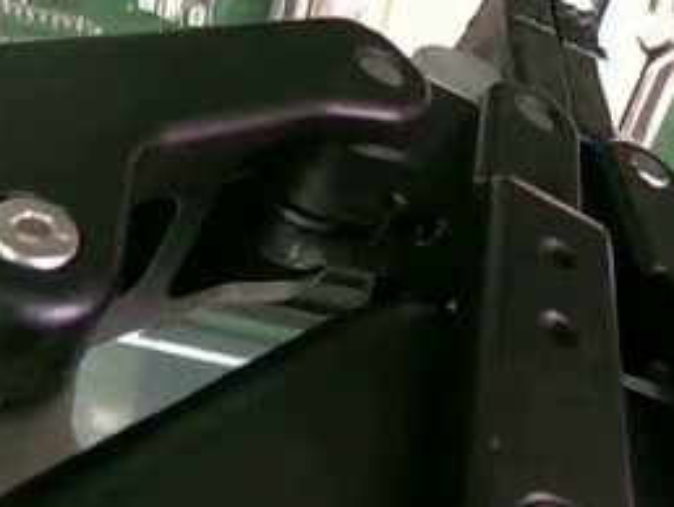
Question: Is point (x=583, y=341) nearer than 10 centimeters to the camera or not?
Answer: Yep.

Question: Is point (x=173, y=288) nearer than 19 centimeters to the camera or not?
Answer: Yep.

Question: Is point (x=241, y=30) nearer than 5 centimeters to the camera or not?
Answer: Nope.

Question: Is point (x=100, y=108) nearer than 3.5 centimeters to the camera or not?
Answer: Nope.

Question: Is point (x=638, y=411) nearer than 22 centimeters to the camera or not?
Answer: Yep.

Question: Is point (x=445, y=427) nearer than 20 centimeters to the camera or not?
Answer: Yep.

